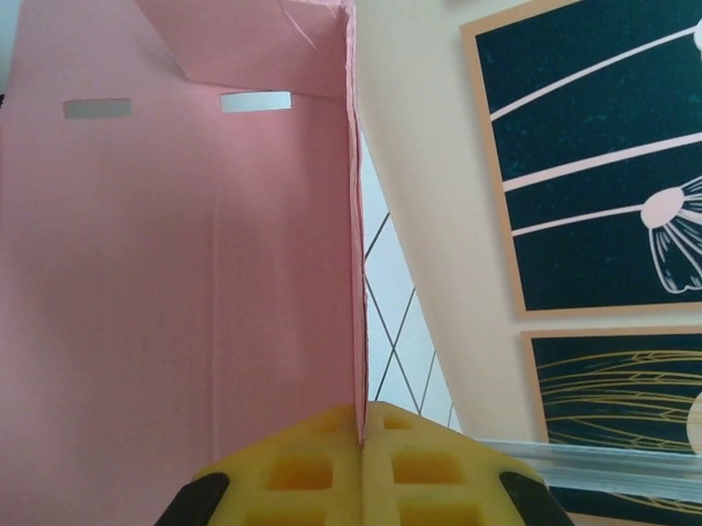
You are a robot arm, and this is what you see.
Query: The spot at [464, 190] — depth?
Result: ~0.45 m
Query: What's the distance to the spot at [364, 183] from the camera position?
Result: ~0.41 m
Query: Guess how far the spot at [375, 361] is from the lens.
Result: ~0.39 m
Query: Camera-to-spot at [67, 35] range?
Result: ~0.11 m
